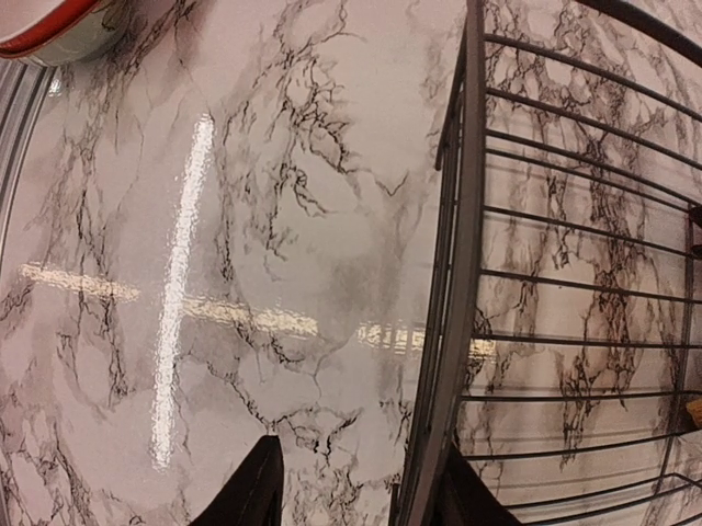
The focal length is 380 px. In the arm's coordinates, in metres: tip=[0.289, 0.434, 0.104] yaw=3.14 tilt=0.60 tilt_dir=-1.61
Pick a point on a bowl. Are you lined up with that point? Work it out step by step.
Bowl: pixel (52, 44)
Spot straight below the gripper: (342, 387)
Gap right in the image ≈ -0.162 m
Gap up in the image ≈ 0.179 m
Image right, in the arm's axes = (cos(yaw), sin(yaw)) = (cos(3.14), sin(3.14)) = (-1.000, 0.002)
Image up, in the arm's axes = (-sin(yaw), cos(yaw)) = (-0.002, -1.000)
Move = gap right * image right + gap up * image up = -0.162 * (-1.000, 0.002) + 0.179 * (-0.002, -1.000) = (0.162, -0.179) m
New position = tip + move = (0.289, 0.434) + (0.162, -0.179) = (0.451, 0.255) m
Distance to move = sqrt(0.162^2 + (-0.179)^2) = 0.241 m
Lined up (within 0.02 m)? 0.241 >= 0.02, so no
